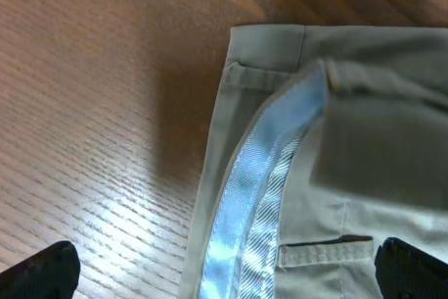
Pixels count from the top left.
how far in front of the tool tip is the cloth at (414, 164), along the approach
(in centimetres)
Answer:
8.4 cm
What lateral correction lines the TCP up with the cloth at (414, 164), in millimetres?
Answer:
right by 105 mm
